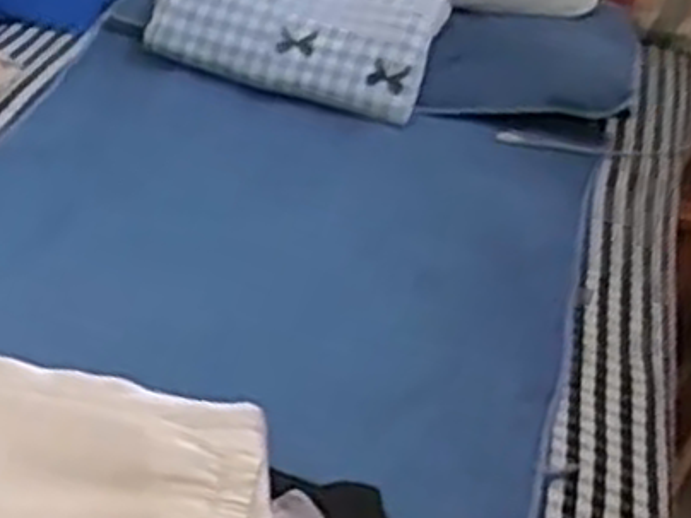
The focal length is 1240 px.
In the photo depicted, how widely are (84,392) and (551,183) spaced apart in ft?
2.750

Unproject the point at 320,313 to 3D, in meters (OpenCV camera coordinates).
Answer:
(-0.028, 0.055, 1.253)

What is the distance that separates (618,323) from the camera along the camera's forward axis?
1.370 m

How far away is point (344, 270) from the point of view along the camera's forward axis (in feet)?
4.354

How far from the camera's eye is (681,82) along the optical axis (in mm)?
1933

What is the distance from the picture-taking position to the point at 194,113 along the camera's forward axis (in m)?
1.587

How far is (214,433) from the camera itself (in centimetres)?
90.3

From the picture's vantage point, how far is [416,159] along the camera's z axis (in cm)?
157.9

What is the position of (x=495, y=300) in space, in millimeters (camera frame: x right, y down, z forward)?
(148, 44, 1334)

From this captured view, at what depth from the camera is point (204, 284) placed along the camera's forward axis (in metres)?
1.281

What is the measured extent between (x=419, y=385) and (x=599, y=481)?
17.5 cm

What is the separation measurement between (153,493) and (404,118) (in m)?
0.913

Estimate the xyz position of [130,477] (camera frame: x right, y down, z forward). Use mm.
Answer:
(-146, 149, 829)

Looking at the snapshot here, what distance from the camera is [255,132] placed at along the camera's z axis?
5.157 feet

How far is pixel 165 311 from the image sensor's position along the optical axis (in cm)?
122.9
